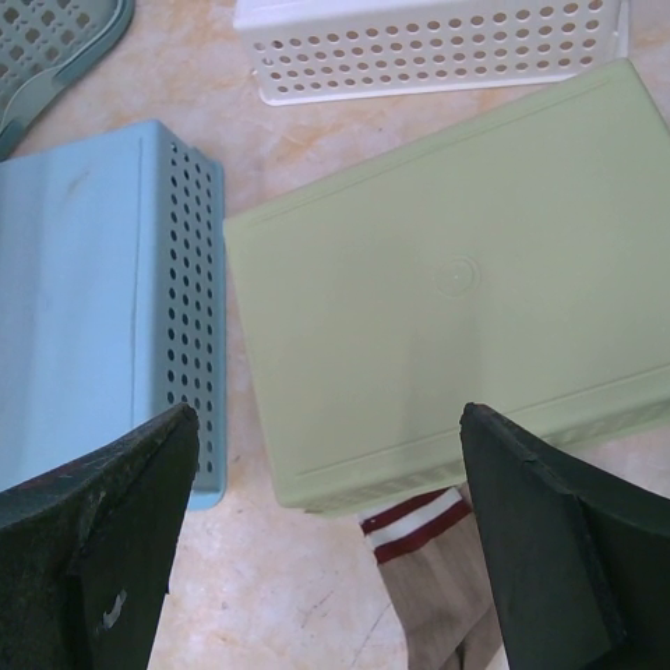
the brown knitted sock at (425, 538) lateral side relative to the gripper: Right.
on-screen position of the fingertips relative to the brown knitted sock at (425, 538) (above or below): Above.
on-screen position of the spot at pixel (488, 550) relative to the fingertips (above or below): Below.
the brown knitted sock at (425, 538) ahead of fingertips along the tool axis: 47 mm.
